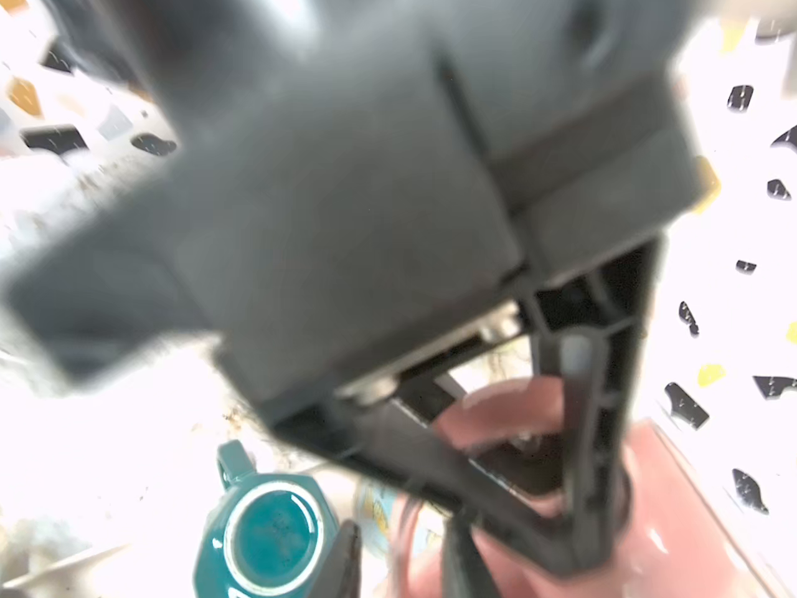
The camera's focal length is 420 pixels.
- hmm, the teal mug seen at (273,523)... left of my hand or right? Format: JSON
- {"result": "left"}
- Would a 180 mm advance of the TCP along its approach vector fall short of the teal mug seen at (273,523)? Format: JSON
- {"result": false}
